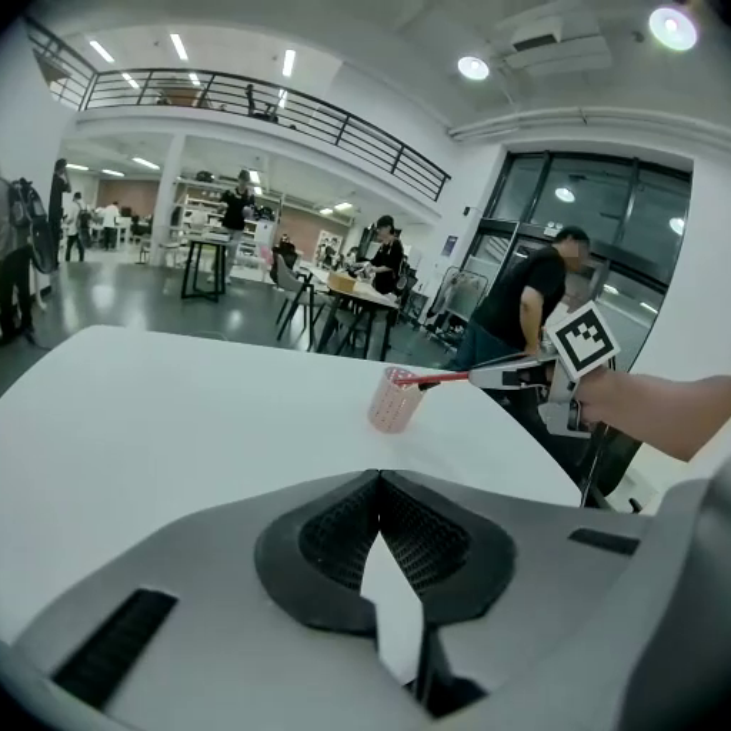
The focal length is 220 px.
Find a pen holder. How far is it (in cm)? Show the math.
Pixel: (393, 407)
Edges: (376, 393), (416, 409)
Size in the image = √((416 − 376)² + (409 − 393)²) = 43 px
Actual size ≈ 7.9 cm
Depth = focal length × actual size / size in the image = 220 × 7.9 / 43 = 40.4 cm
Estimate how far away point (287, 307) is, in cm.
291.3
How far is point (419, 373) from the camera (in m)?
0.698
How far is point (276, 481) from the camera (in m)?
0.238
